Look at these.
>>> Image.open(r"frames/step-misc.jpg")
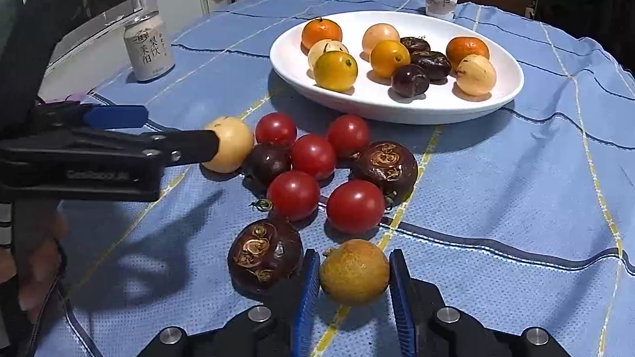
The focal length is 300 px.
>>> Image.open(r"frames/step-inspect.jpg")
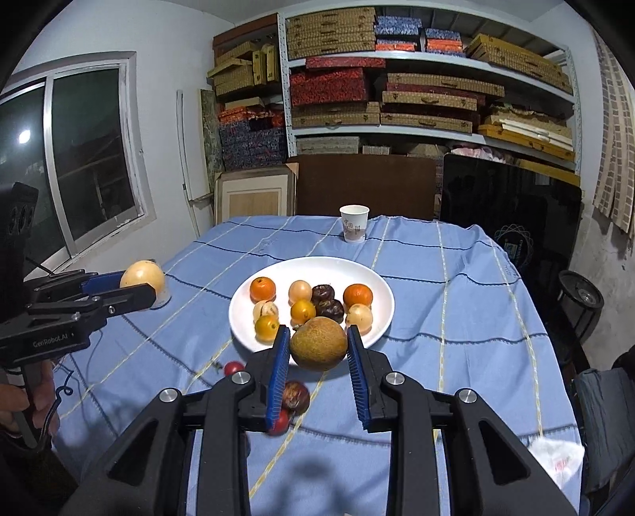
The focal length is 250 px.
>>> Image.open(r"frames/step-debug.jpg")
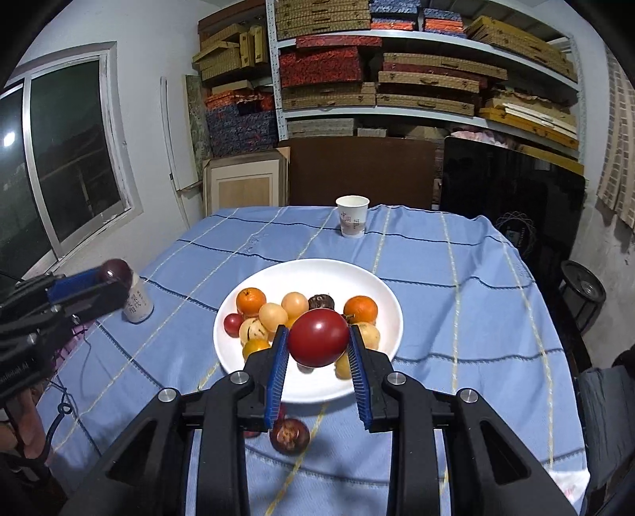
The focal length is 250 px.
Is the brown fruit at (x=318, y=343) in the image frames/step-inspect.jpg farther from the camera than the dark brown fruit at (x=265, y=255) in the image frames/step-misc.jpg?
No.
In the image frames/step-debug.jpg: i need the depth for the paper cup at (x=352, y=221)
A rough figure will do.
21 inches.
